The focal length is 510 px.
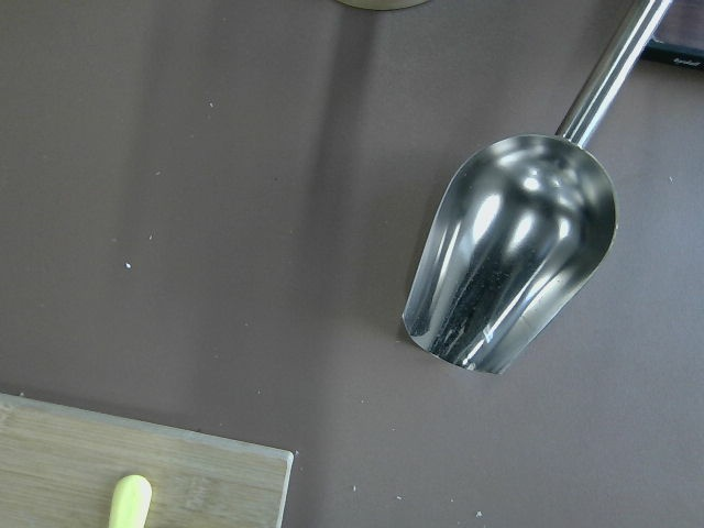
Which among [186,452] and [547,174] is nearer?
[547,174]

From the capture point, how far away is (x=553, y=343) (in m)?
0.326

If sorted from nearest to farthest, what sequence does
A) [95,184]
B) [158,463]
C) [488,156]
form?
1. [488,156]
2. [158,463]
3. [95,184]

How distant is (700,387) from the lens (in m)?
0.323

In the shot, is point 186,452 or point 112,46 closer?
point 186,452

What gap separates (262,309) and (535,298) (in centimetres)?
17.0

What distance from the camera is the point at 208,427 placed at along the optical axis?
0.331 meters

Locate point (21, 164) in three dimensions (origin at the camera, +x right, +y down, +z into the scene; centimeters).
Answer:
(-22.1, -6.5, 33.8)

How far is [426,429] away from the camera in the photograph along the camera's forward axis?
32.8cm

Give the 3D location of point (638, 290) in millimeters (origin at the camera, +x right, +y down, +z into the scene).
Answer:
(184, 18, 325)

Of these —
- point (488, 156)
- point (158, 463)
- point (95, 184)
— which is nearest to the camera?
point (488, 156)

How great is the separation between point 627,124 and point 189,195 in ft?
0.946

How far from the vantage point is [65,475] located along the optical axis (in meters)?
0.316

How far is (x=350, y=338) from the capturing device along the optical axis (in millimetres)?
330

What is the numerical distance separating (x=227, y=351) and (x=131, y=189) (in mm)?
124

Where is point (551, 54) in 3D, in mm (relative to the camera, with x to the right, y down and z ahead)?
(129, -135, 329)

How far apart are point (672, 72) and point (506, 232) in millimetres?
158

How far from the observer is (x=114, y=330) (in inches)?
13.16

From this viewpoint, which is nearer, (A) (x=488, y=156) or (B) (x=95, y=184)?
(A) (x=488, y=156)

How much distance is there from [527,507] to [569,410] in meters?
0.068

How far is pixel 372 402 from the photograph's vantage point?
12.95 inches

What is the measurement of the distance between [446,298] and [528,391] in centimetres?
8.5

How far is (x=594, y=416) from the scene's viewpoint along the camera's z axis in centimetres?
32.4
